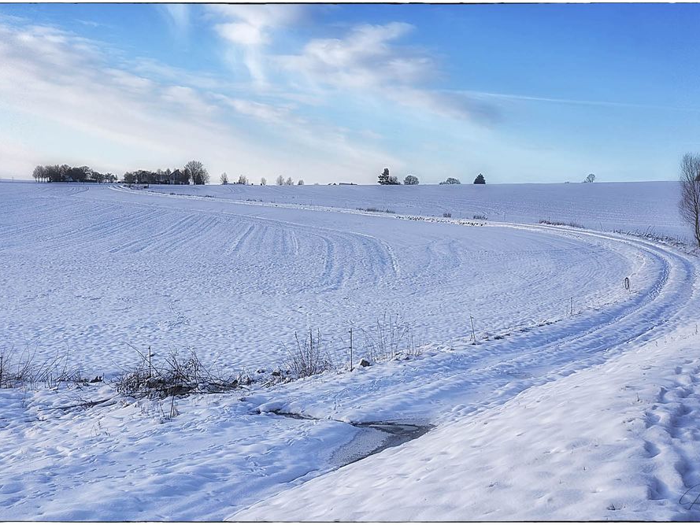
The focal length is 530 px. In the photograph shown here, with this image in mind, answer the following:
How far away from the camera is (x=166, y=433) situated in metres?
7.24

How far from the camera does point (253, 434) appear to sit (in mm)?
7229

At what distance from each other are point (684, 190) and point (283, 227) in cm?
3157

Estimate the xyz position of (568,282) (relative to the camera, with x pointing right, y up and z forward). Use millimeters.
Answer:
(9826, -923, 24029)

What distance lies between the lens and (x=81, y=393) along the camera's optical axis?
9.49 metres

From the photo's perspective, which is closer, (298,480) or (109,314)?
(298,480)

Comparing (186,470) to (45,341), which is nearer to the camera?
(186,470)

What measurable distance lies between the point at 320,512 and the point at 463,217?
192 feet

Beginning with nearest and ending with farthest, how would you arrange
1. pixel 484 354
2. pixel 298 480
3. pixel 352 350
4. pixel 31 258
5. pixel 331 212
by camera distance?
pixel 298 480 < pixel 484 354 < pixel 352 350 < pixel 31 258 < pixel 331 212

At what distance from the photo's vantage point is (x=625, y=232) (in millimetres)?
45849

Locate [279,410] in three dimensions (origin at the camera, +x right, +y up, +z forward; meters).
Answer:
(-1.10, -2.30, 8.30)

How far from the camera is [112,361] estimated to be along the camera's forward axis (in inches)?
508

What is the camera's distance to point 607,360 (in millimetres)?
10732

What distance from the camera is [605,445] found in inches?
194

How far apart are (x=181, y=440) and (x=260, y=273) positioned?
21.1 meters

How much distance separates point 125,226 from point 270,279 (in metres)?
24.2

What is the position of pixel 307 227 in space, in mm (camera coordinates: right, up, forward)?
(-3823, 3182, 48020)

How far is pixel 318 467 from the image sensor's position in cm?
635

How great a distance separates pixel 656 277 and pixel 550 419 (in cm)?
1969

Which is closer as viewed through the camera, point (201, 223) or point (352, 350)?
point (352, 350)

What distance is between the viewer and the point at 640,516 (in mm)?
3792

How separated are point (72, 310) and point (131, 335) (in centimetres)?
484

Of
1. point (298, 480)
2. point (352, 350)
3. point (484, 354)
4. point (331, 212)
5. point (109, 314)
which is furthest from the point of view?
point (331, 212)
